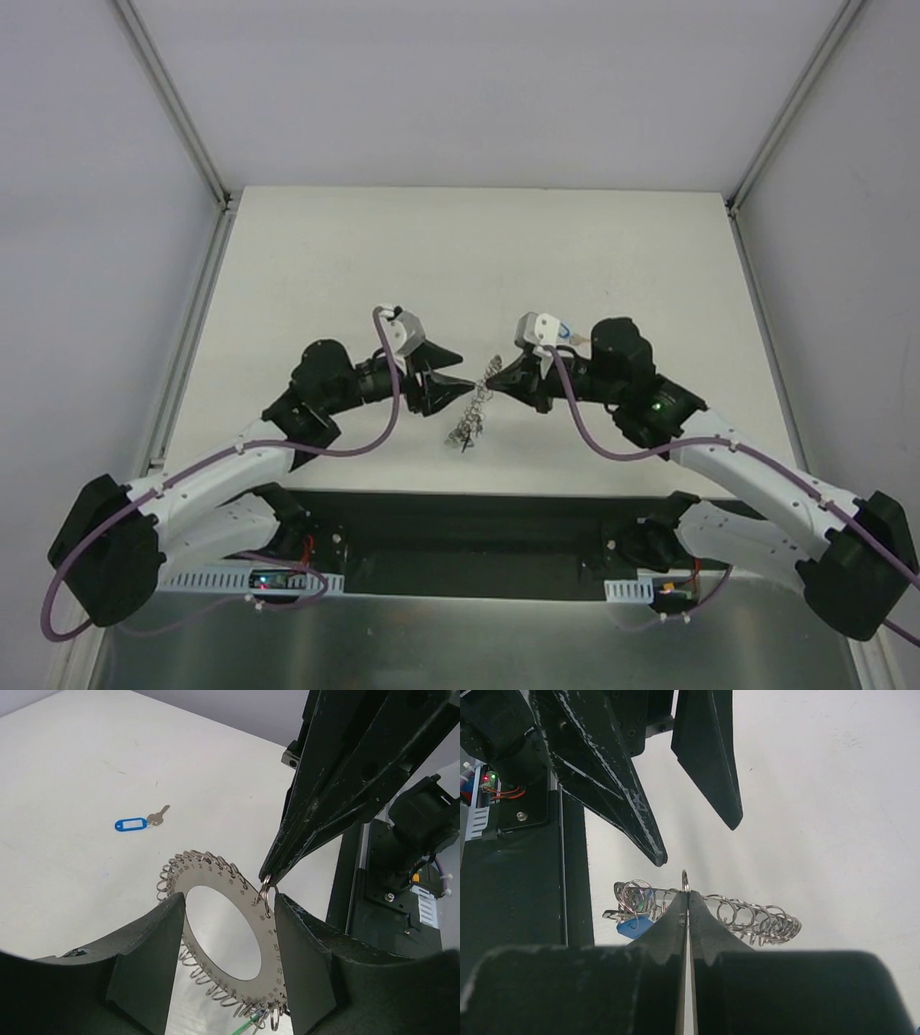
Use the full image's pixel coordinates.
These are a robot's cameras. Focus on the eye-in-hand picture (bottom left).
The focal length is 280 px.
Give the along-axis distance from the fingertip plane to the blue tag seen at (131, 824).
9.8 inches.
Is the blue tag seen at (131, 824) on the left or right of the gripper as seen in the photo?
Left.
